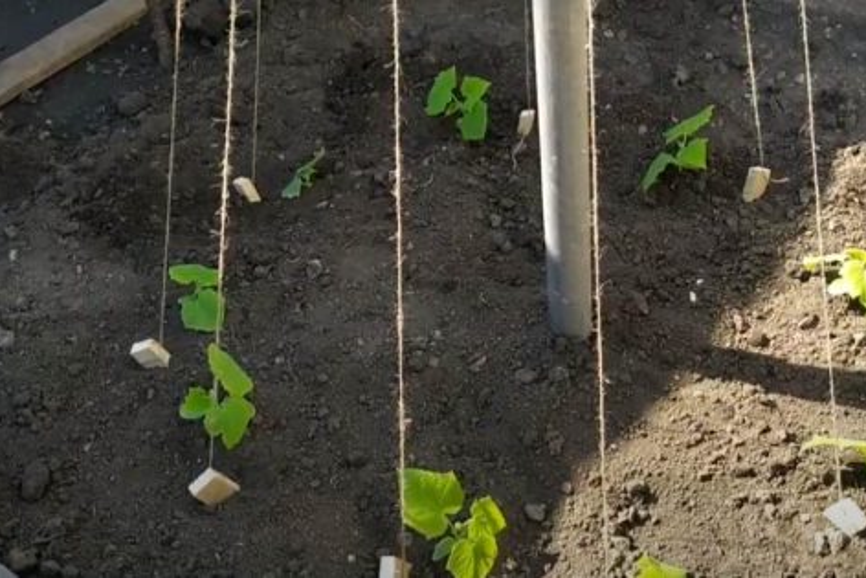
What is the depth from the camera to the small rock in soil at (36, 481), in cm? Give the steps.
Opposite edges: (36, 461), (35, 500)
Actual size parallel to the image plane ≈ 7.1 cm
Size in the image = √((36 − 35)² + (500 − 461)²) = 39 px
Focal length ≈ 1320 px
Distance from the camera = focal length × actual size ÷ size in the image = 1320 × 7.1 ÷ 39 = 240.3 cm
